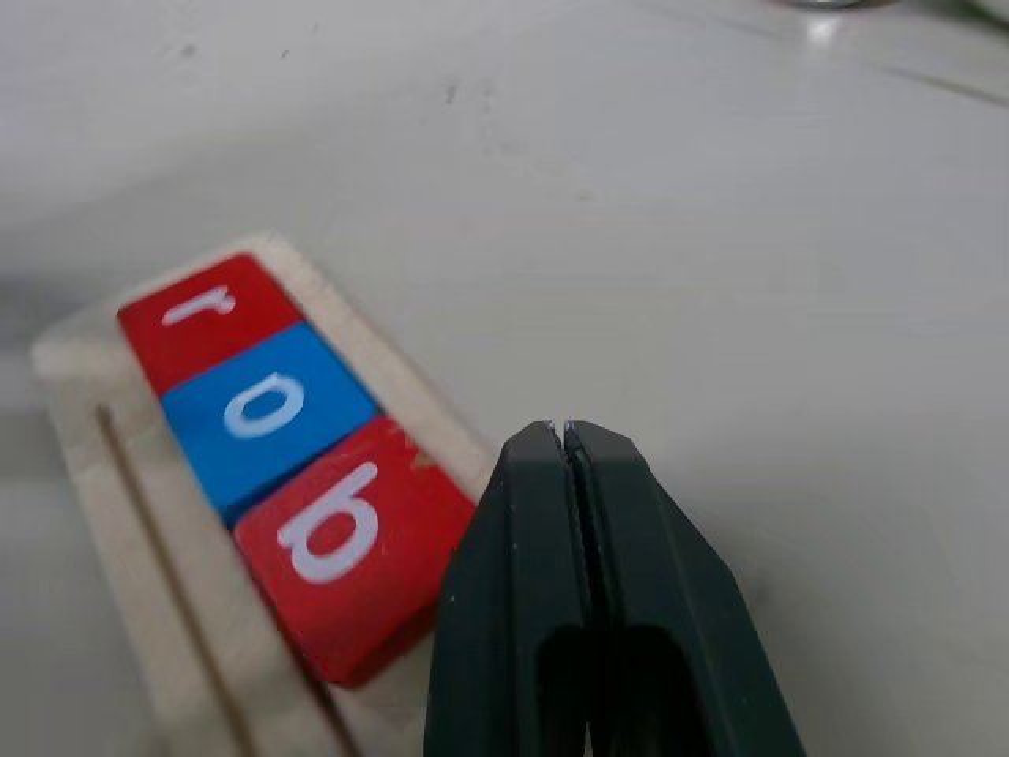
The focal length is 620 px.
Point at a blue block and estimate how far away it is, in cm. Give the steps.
Location: (249, 421)
Endpoints: (190, 466), (334, 355)
Span in the image = sqrt((334 - 190)^2 + (466 - 355)^2) = 182 px
Real span ≈ 3.1 cm
Depth = focal length * real span / span in the image = 620 * 3.1 / 182 = 10.6 cm
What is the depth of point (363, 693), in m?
0.085
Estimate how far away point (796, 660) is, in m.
0.082
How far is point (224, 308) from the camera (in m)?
0.131
